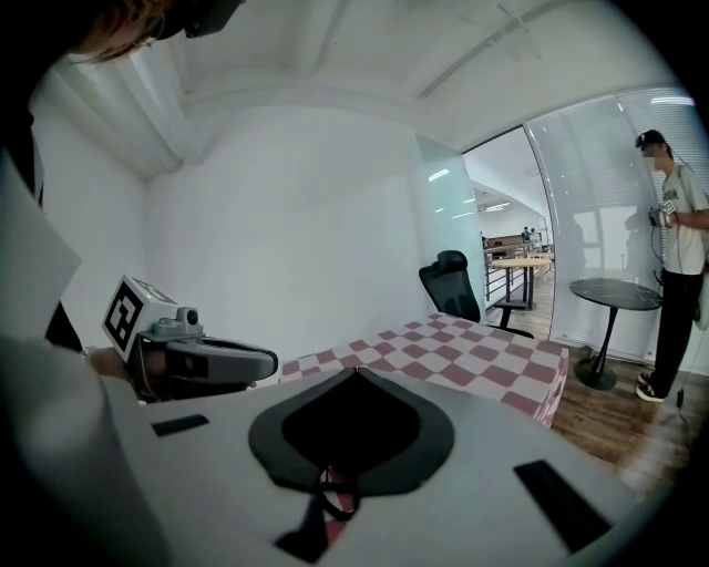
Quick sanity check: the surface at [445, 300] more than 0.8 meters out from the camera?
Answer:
Yep.
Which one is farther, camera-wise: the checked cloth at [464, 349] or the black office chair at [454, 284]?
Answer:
black office chair
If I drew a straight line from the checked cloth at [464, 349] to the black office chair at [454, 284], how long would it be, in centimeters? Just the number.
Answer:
86.0
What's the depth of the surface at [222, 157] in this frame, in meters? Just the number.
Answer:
0.825
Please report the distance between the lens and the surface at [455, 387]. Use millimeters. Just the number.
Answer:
337
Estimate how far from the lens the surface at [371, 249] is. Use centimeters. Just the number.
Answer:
130.2
